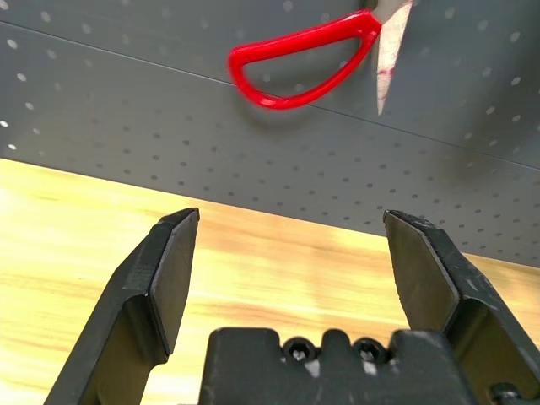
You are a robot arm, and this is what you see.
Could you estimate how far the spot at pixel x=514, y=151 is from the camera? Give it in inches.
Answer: around 11.0 in
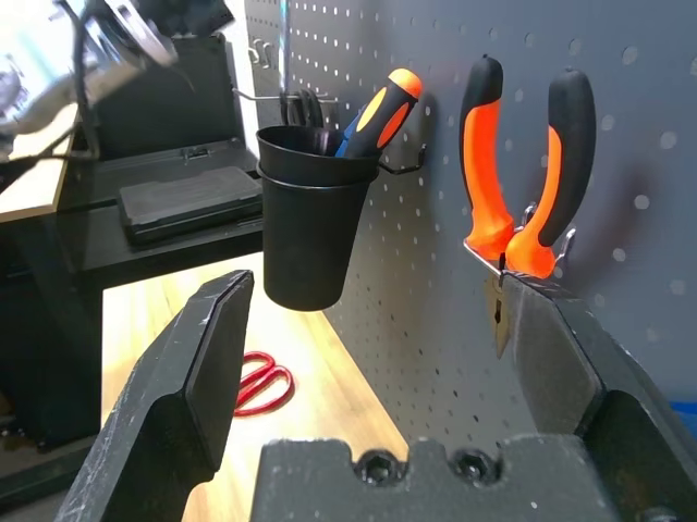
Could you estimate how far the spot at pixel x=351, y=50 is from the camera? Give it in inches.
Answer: around 14.0 in
